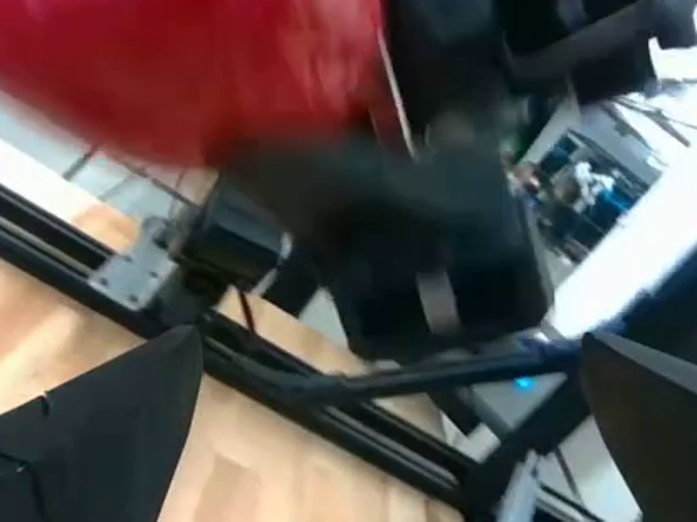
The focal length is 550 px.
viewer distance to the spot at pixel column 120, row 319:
49 cm
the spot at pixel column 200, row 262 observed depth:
48 cm
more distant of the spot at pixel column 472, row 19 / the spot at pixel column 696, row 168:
The spot at pixel column 696, row 168
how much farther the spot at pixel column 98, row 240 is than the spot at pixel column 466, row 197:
44 cm
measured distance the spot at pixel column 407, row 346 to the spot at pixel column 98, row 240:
49 cm
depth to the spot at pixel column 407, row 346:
16 cm
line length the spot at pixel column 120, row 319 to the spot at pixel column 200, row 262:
9 cm
